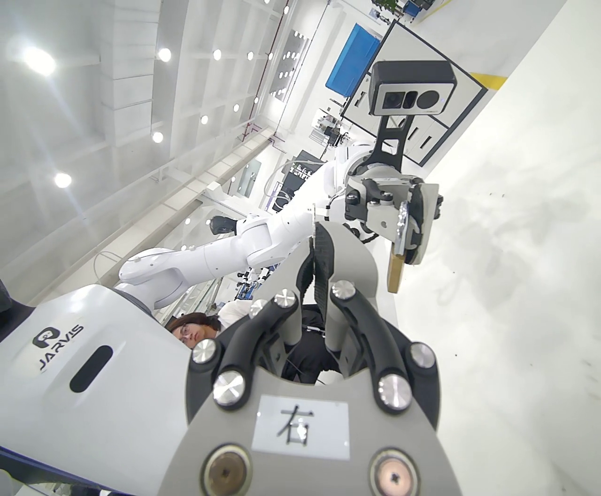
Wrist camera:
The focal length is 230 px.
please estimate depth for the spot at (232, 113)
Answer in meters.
5.37

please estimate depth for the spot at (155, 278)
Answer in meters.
0.51

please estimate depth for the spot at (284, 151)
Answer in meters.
5.88

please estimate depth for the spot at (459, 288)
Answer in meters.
0.30

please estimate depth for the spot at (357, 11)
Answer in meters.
4.74

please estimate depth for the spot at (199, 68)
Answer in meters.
3.88

